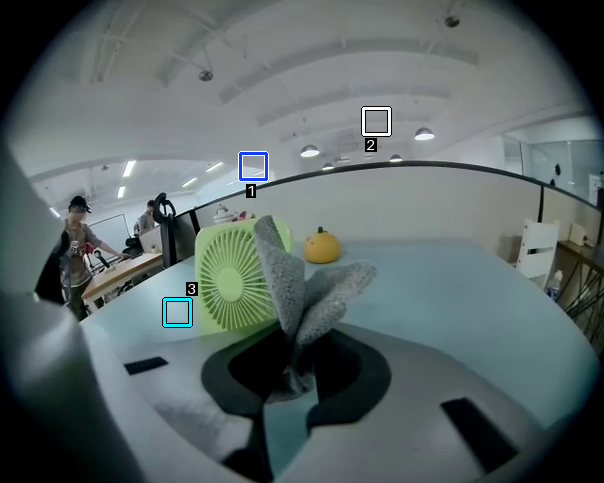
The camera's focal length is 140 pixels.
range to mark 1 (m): 3.46
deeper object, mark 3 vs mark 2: mark 2
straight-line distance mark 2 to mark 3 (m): 5.67
